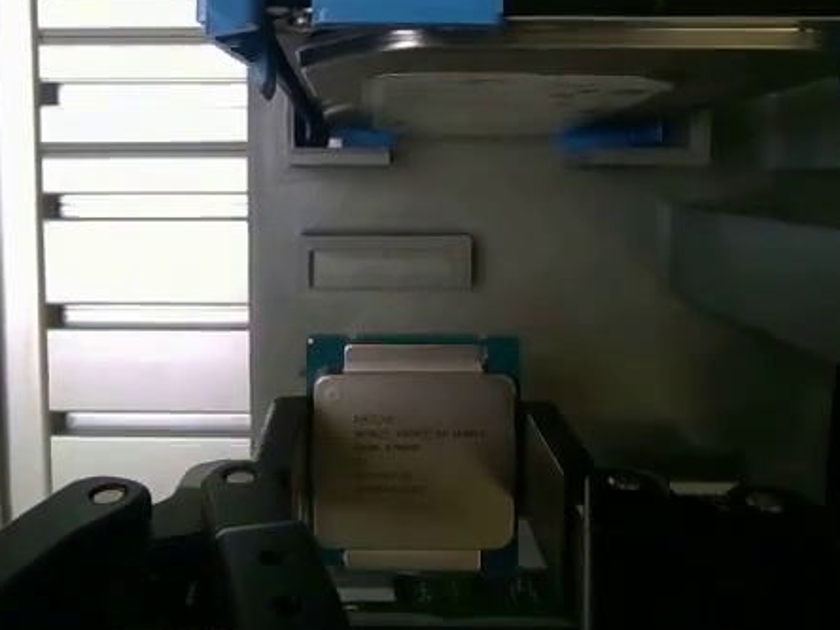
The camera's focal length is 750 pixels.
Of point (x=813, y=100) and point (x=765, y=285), point (x=813, y=100) is lower.
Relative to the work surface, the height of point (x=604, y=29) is 14.9 centimetres.
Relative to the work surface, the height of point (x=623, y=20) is 15.0 centimetres.
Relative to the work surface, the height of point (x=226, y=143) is 0.0 centimetres.
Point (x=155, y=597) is 16.5 centimetres above the work surface.
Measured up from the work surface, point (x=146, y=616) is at 16.5 centimetres.
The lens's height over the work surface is 25.9 centimetres.
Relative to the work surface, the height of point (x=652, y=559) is 16.8 centimetres.
